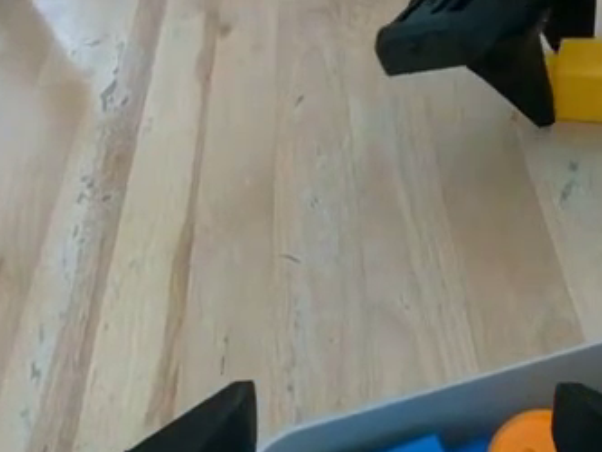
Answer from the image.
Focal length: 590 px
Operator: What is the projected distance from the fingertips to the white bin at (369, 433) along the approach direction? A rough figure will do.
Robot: 0.05 metres
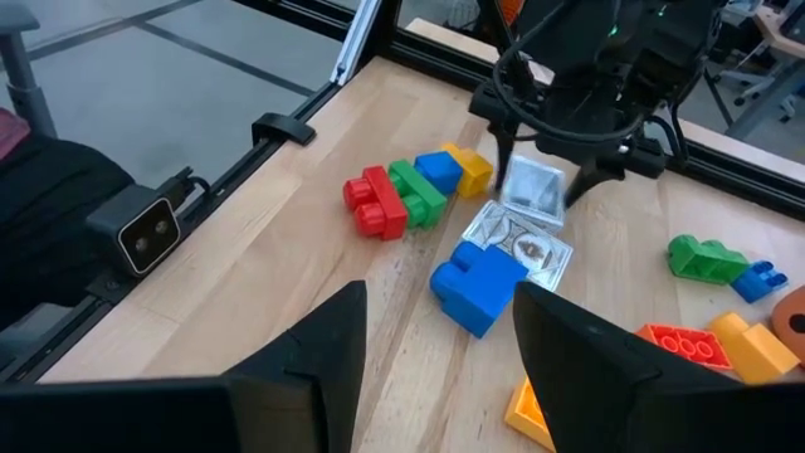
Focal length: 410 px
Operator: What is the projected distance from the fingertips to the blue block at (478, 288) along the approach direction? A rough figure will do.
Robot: 0.18 metres
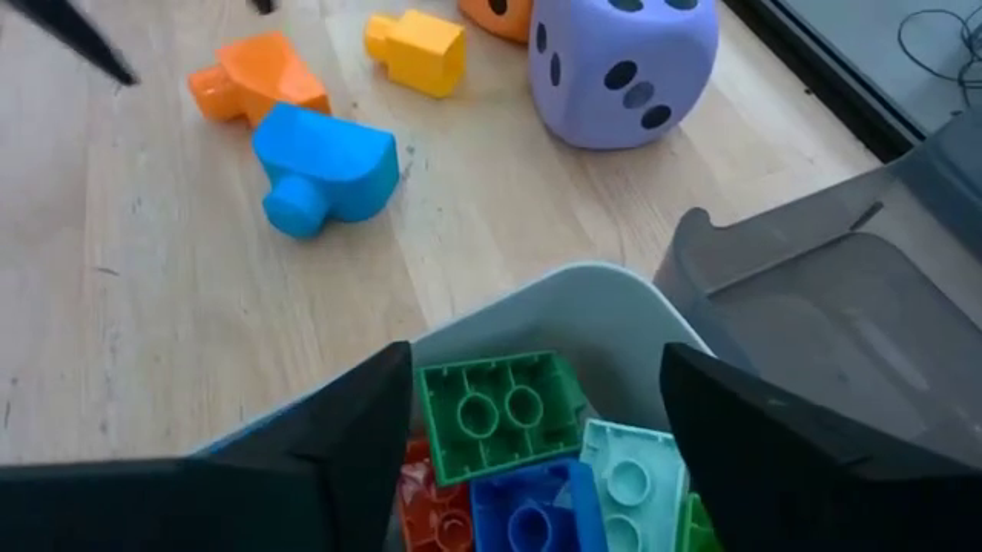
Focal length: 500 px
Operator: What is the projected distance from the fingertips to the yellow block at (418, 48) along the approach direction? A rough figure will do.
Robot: 0.21 metres
